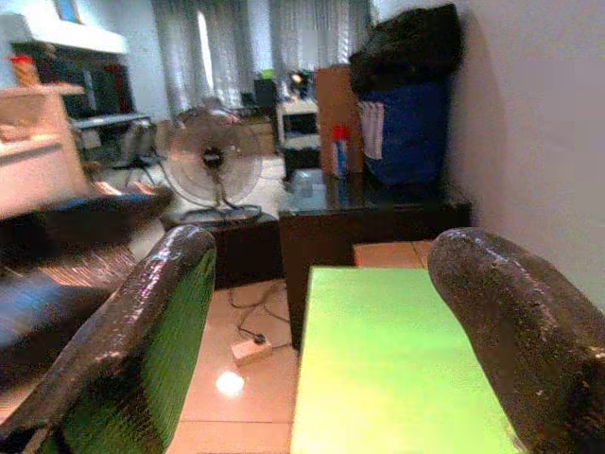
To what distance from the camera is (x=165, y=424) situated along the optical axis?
0.069 meters

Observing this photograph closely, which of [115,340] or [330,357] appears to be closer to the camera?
[115,340]

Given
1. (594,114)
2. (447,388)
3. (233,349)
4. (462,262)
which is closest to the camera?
(462,262)

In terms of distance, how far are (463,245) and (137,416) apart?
7.4 cm

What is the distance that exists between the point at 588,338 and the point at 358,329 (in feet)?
1.673

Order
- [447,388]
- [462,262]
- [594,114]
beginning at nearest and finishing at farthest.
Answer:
[462,262] → [447,388] → [594,114]

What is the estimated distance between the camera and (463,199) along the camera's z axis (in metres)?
1.009

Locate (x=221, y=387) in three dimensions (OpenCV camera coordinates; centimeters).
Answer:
(-24.0, 49.3, 113.5)

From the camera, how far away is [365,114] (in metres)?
1.208

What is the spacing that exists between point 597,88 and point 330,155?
853 mm

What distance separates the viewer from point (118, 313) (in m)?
0.063

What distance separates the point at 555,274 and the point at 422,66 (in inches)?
43.91

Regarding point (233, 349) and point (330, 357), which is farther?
point (233, 349)

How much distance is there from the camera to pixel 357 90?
1.185 m

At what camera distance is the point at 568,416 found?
60 millimetres

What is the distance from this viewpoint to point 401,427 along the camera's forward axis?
1.292ft

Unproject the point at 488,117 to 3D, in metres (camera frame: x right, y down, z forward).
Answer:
(0.439, -0.247, 0.889)

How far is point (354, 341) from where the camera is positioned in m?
0.522

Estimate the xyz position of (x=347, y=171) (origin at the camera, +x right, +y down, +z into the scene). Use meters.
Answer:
(0.160, -0.179, 1.336)

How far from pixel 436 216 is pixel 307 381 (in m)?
0.664

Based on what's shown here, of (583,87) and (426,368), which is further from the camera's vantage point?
(583,87)

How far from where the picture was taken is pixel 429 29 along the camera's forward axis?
102.3cm

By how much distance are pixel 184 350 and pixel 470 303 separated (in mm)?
62
